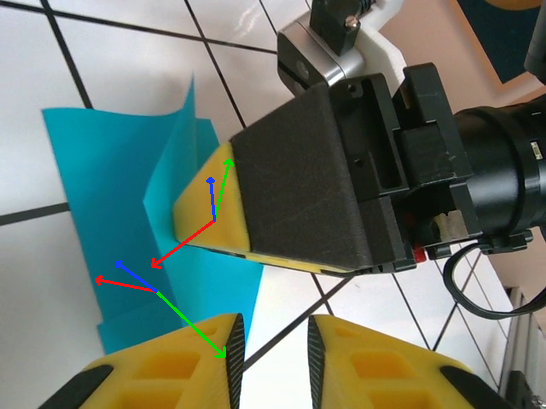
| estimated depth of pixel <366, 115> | 11.4 cm |
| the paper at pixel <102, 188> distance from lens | 15.2 cm |
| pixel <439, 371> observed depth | 6.2 cm |
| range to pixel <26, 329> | 11.6 cm |
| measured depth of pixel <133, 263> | 14.9 cm |
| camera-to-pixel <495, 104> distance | 52.7 cm |
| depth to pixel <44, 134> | 14.3 cm |
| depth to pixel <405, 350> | 7.0 cm |
